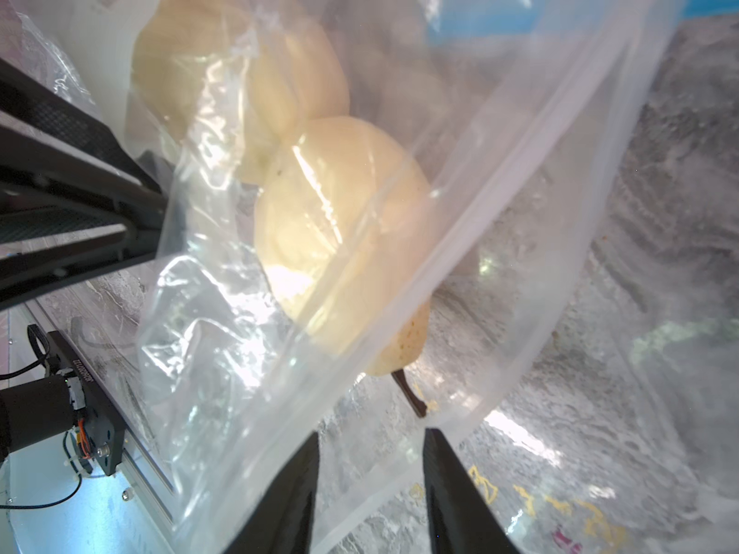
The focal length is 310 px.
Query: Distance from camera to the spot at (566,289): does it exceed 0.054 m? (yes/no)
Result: Yes
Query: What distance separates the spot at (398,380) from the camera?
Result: 15.9 cm
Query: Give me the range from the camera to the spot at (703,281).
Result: 10.1 cm
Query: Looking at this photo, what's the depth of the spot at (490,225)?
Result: 13.1 cm
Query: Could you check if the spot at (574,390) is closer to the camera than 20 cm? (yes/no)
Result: Yes
